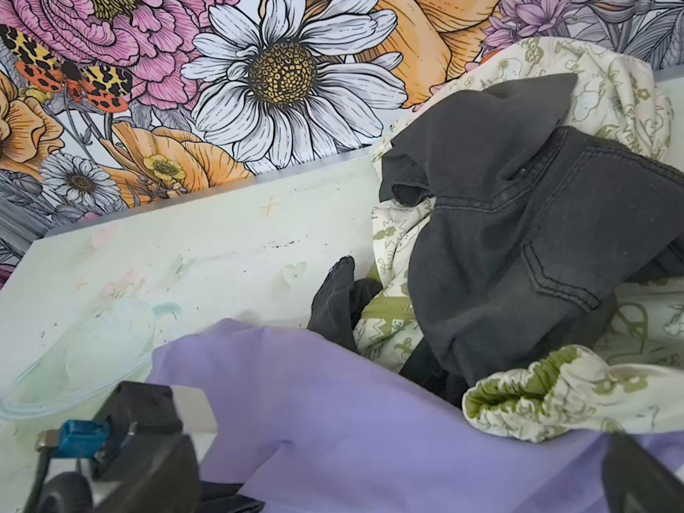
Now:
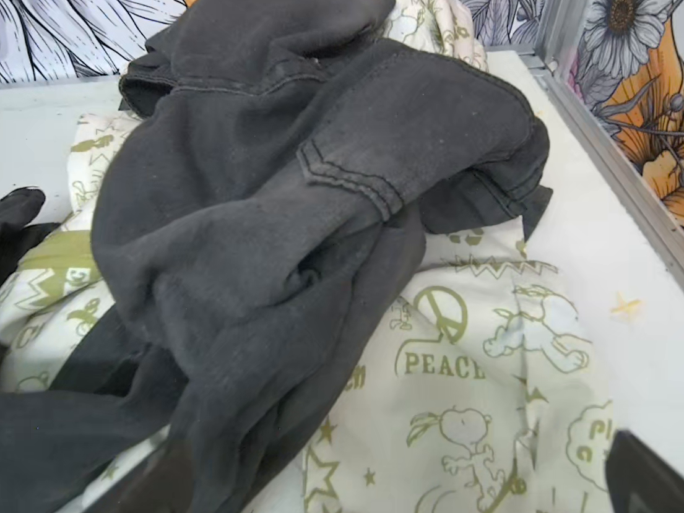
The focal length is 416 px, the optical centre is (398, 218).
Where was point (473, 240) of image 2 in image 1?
[661, 283]
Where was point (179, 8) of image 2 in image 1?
[402, 97]
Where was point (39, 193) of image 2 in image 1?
[351, 259]
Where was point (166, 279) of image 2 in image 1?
[459, 340]
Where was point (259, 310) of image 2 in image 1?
[516, 365]
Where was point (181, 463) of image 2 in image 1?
on the gripper
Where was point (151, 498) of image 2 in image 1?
on the gripper
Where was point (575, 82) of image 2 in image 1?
out of view
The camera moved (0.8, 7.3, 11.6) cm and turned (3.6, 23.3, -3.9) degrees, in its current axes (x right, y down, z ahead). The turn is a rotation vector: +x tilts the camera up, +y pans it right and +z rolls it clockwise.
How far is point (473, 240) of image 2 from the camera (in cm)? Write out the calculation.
Match in image 1: (661, 283)
Lens distortion: small
Without the rotation = (661, 283) rotated by (-3.6, -23.3, 3.9) degrees = (461, 309)
Disparity in y = 309 − 240 = 69 px
Pixels from centre = 309 − 218 = 91 px
Depth = (focal length × move down − pixels from centre × move ahead) ÷ disparity = (416 × 7.3 − 91 × 11.6) ÷ 69 = (3036.8 − 1055.6) ÷ 69 = 1981.2 ÷ 69 = 28.7 cm
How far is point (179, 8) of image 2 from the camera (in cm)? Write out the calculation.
Match in image 1: (402, 97)
Lens distortion: small, but non-square pixels can throw off triangulation
Depth ≈ 42.6 cm
